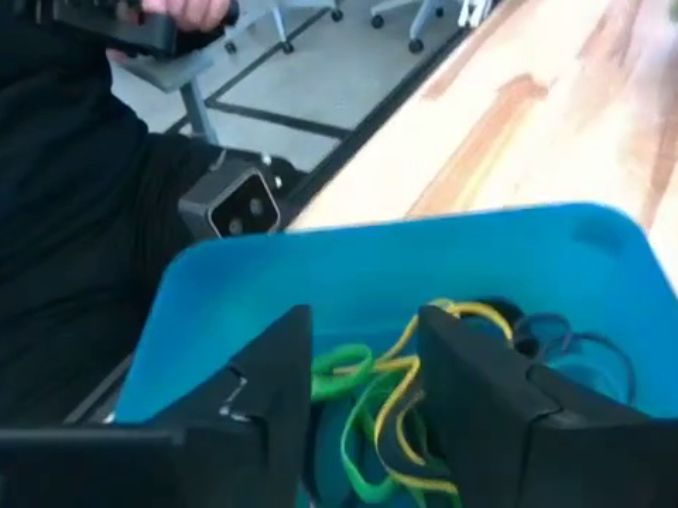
depth of the point at (216,308): 21.8 cm
the point at (88,298) camera range: 42.7 cm
depth to the point at (581,321): 19.4 cm
closer to viewer the point at (24,481) vs the point at (127,202): the point at (24,481)
distance the point at (608,99) to the point at (24,481): 37.7 cm
the point at (663,232)–the point at (581,321) distance: 9.1 cm
depth to the point at (608,99): 32.1 cm
